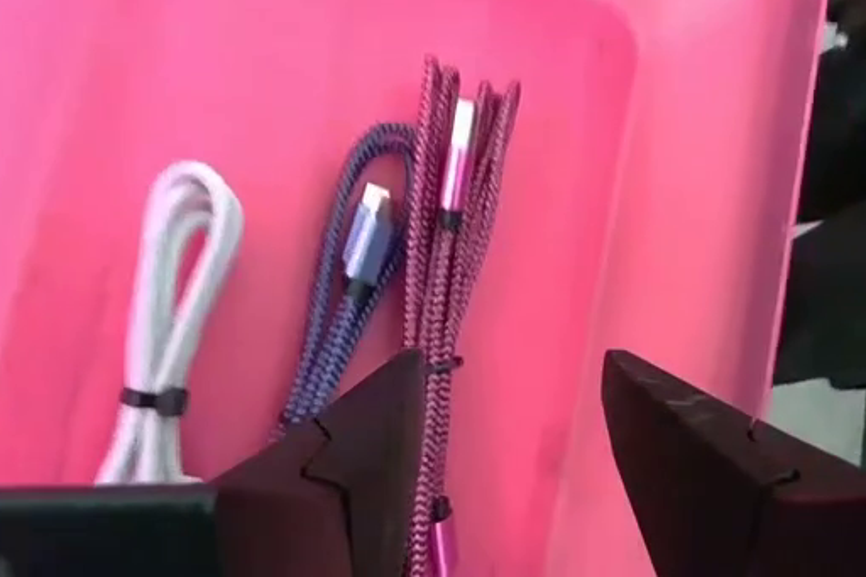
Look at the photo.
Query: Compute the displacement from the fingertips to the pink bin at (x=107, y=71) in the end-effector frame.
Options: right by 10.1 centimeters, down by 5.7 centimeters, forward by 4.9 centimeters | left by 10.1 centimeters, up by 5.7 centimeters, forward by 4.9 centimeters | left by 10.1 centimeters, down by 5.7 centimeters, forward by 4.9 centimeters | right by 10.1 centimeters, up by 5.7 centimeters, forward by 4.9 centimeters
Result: left by 10.1 centimeters, up by 5.7 centimeters, forward by 4.9 centimeters
